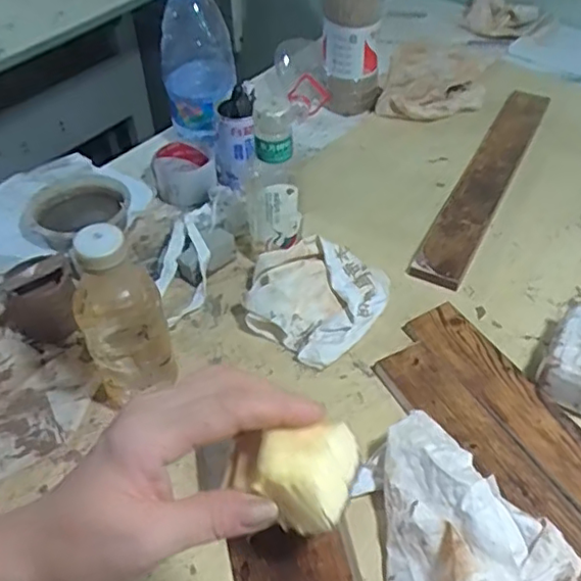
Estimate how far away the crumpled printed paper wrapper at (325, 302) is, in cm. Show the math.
Edge pixels: (257, 259), (368, 330)
Actual size ≈ 14.5 cm
Apparent size = √((368 − 257)² + (330 − 259)²) = 132 px
Focal length ≈ 650 px
Distance = focal length × actual size / apparent size = 650 × 14.5 / 132 = 71.4 cm
